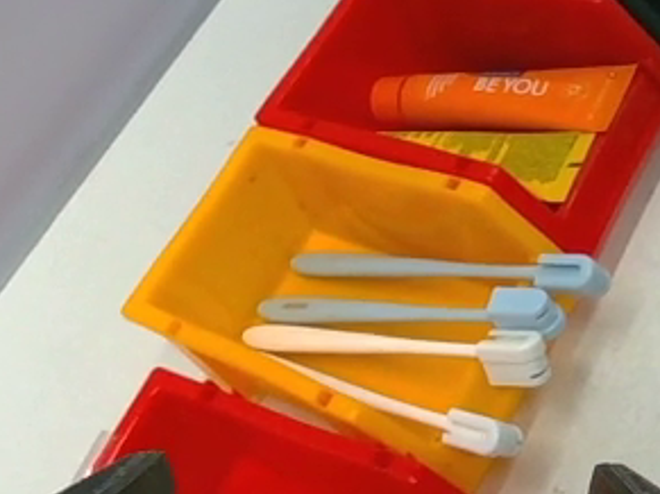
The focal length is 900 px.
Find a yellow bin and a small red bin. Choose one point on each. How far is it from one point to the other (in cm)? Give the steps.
Yellow bin: at (291, 196), depth ≈ 47.9 cm
Small red bin: at (413, 16), depth ≈ 49.2 cm
Gap across the image ≈ 12.2 cm
Depth gap = 49.2 − 47.9 = 1.3 cm
Straight-line distance = √(gap across the image² + depth gap²) = √(12.2² + 1.3²) = 12.3 cm
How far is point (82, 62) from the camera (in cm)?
61.0
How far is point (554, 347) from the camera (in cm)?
43.4
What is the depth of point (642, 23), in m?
0.431
